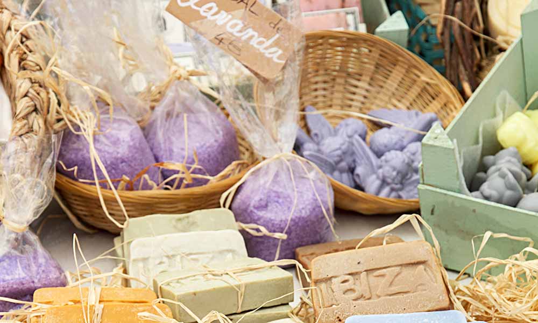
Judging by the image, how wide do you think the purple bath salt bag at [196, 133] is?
7.6 cm.
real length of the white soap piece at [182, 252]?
8.0 cm.
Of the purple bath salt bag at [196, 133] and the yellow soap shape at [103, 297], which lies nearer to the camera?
The yellow soap shape.
